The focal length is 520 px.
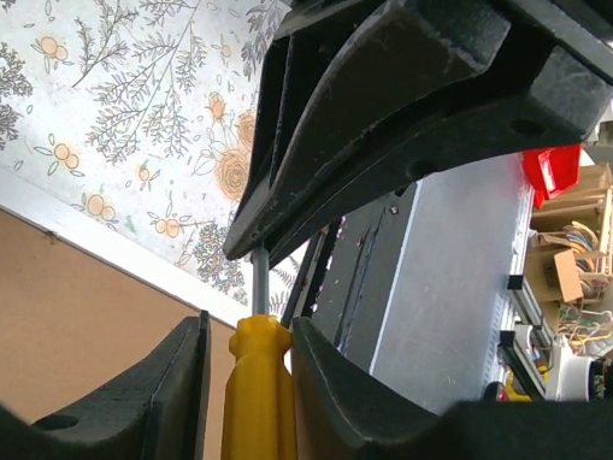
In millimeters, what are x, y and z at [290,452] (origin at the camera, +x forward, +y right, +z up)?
(118, -4, -52)

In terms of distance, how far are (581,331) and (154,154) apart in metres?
3.438

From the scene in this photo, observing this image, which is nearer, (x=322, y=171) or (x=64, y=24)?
(x=322, y=171)

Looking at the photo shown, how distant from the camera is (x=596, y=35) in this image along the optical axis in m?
0.115

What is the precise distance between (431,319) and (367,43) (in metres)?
0.624

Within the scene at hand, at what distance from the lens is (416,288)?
2.158ft

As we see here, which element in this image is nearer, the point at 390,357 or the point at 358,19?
the point at 358,19

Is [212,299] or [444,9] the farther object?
[212,299]

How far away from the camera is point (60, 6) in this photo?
0.298 meters

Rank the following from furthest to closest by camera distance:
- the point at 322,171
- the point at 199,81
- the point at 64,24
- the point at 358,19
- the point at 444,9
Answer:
the point at 199,81, the point at 64,24, the point at 322,171, the point at 358,19, the point at 444,9

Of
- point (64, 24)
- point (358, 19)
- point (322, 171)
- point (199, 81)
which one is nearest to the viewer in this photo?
point (358, 19)

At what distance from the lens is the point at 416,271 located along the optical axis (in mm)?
660

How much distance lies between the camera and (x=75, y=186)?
29.8 cm

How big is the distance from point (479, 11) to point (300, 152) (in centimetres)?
6.1

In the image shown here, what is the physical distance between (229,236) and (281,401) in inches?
3.23

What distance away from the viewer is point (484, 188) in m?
0.885

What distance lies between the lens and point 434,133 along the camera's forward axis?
5.14 inches

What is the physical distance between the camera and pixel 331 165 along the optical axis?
0.494 ft

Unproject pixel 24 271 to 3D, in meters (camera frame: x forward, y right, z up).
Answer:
(0.251, -0.144, -0.021)

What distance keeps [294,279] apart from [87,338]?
0.709 feet

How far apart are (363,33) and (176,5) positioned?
0.307 metres

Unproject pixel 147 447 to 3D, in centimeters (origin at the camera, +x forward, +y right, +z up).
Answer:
(6.9, -2.2, -3.1)

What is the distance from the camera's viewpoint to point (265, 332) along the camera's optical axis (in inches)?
5.36
